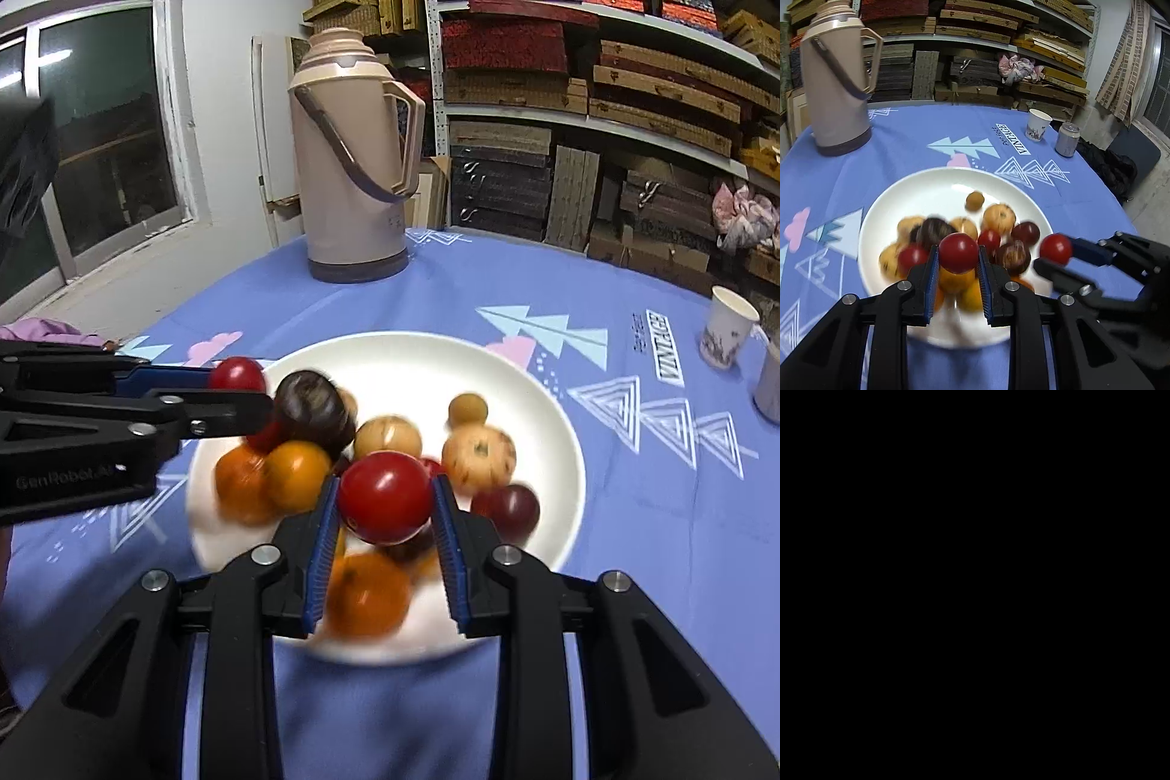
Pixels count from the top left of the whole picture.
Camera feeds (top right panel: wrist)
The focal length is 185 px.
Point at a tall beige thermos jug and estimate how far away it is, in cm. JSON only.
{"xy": [836, 78], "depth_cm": 23.3}
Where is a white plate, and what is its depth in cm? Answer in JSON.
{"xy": [934, 192], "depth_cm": 28.9}
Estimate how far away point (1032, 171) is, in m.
0.39
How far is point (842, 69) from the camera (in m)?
0.23
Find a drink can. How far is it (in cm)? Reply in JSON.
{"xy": [1066, 139], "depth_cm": 43.0}
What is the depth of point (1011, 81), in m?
1.07
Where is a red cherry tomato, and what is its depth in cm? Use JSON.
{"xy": [958, 253], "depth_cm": 10.5}
